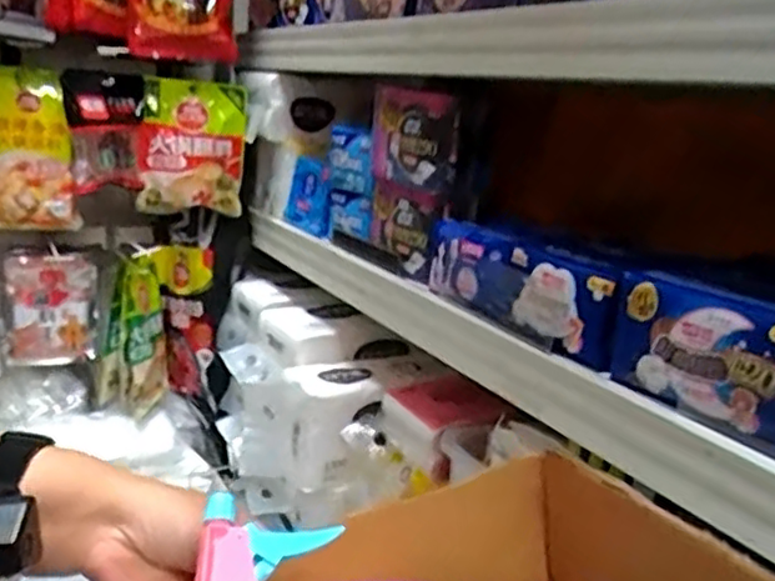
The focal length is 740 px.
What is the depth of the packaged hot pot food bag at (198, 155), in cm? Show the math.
Endpoints: (174, 78), (174, 213)
Actual span ≈ 21.2 cm
Span in the image = 213 - 78 = 135 px
Distance = focal length × actual span / span in the image = 740 × 21.2 / 135 = 116.2 cm
